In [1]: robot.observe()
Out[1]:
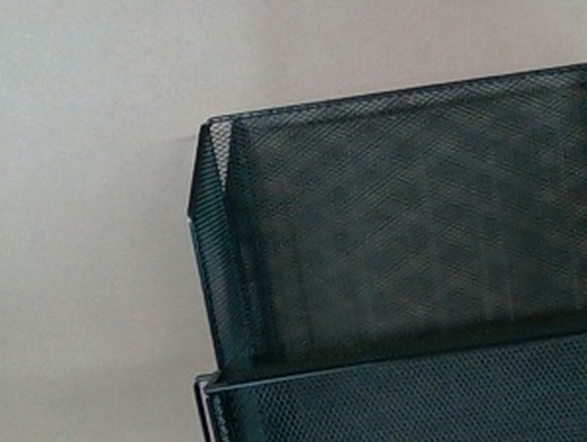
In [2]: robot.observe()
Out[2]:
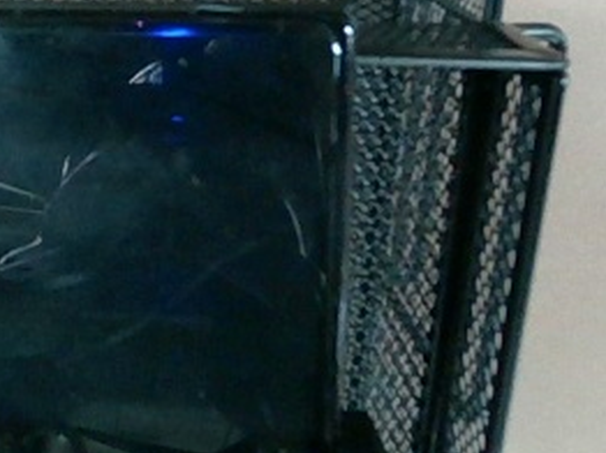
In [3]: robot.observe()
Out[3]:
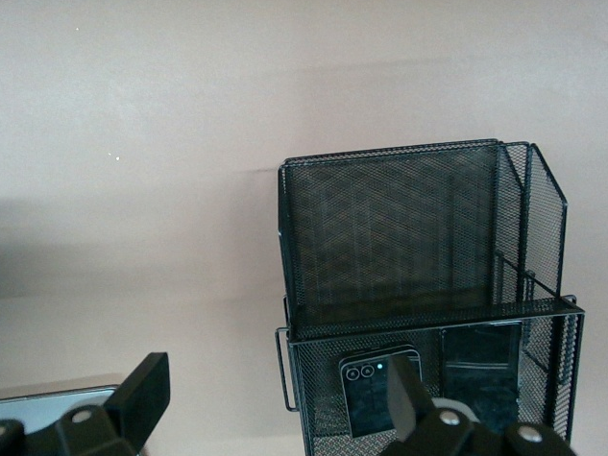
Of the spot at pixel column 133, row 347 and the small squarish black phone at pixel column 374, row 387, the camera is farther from the spot at pixel column 133, row 347.
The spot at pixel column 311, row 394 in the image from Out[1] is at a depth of 54.2 cm.
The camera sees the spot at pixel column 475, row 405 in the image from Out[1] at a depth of 51.7 cm.
